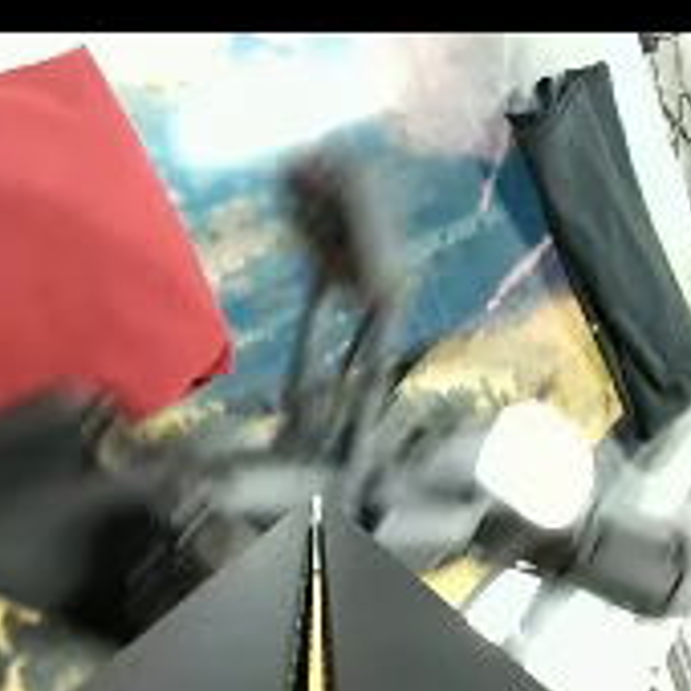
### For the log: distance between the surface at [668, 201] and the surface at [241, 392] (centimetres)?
70.1

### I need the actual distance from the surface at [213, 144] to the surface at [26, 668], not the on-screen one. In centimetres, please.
33.0

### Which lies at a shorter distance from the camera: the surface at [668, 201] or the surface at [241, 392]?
surface at [241, 392]

